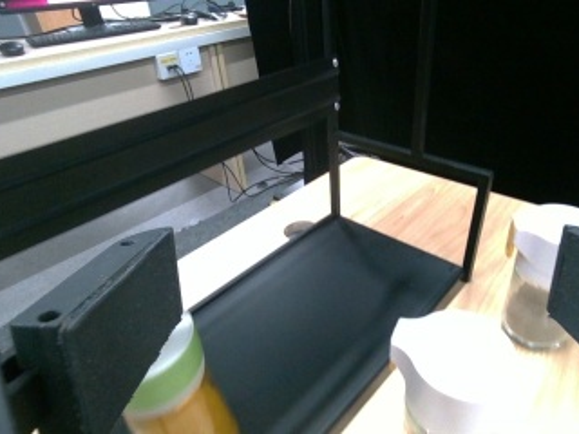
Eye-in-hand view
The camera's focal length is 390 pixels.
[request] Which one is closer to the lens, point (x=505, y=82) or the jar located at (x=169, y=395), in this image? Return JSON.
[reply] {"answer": "jar located at (x=169, y=395)"}
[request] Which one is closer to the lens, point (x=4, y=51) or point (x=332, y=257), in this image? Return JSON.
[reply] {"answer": "point (x=332, y=257)"}
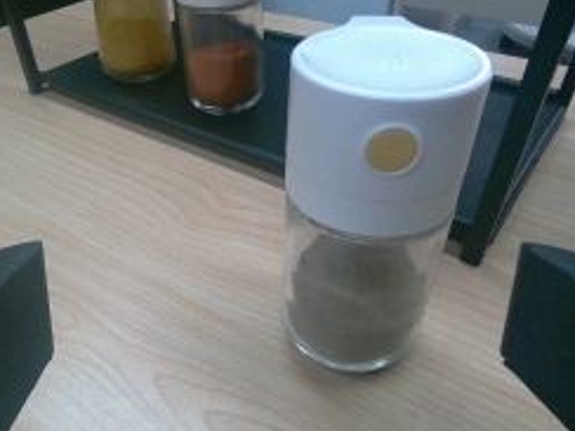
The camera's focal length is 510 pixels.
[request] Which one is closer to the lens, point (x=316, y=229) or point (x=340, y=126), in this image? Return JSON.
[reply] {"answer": "point (x=340, y=126)"}
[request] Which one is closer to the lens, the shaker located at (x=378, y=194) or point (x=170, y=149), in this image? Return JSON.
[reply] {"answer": "shaker located at (x=378, y=194)"}
